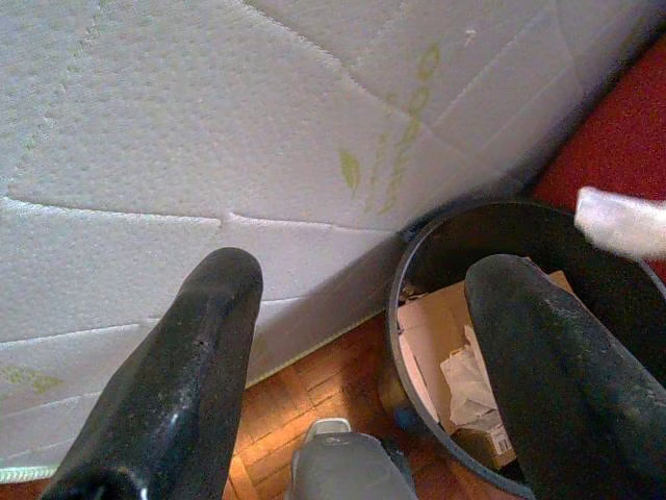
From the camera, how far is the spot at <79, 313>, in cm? 25.3 centimeters
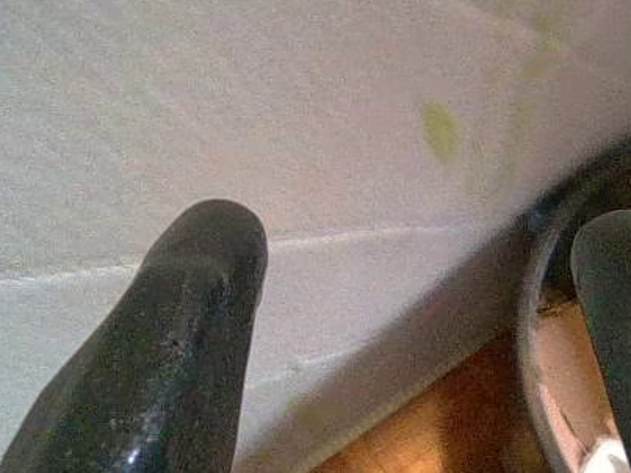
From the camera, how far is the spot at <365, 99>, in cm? 19.5 centimeters
